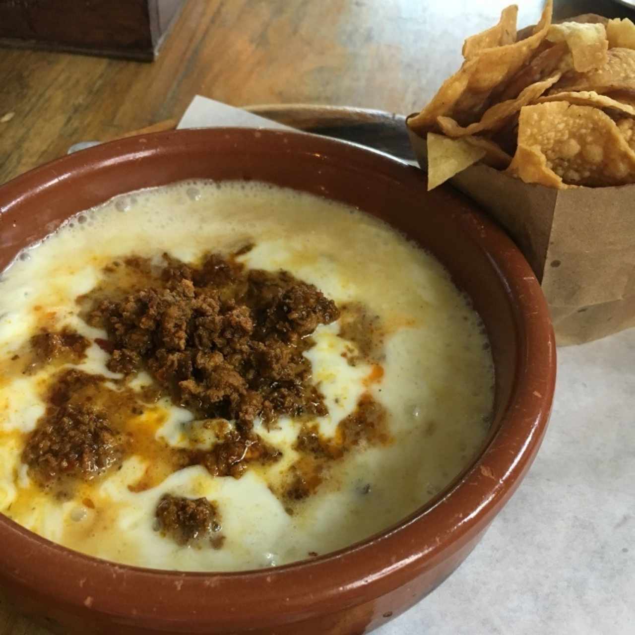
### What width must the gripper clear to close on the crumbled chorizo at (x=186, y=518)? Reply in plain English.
Measured across, the crumbled chorizo at (x=186, y=518) comes to 1.6 cm.

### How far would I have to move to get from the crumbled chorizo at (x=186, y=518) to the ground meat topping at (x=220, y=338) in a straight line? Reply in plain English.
Measured in 3D, the distance from the crumbled chorizo at (x=186, y=518) to the ground meat topping at (x=220, y=338) is 5.8 cm.

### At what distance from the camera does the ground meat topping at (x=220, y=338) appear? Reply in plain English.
The distance from the camera to the ground meat topping at (x=220, y=338) is 32.1 cm.

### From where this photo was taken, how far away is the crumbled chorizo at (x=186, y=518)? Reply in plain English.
The estimated depth of the crumbled chorizo at (x=186, y=518) from the camera is 28.4 cm.

